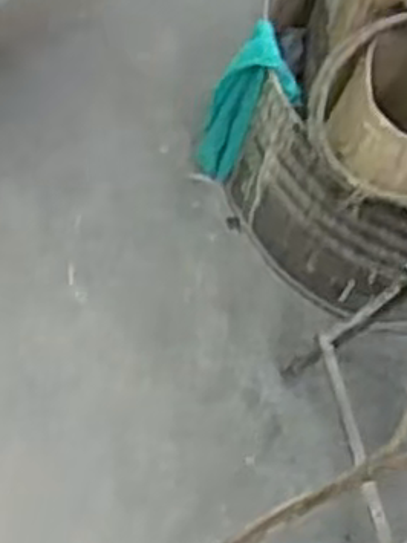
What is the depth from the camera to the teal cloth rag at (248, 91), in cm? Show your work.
Edge pixels: (282, 49), (199, 174)
Actual size parallel to the image plane ~ 21.0 cm
Size in pixels = sqrt((282 - 199)**2 + (174 - 49)**2) = 150 px
Focal length ~ 1010 px
Depth = focal length * actual size / size in pixels = 1010 * 21.0 / 150 = 141.4 cm
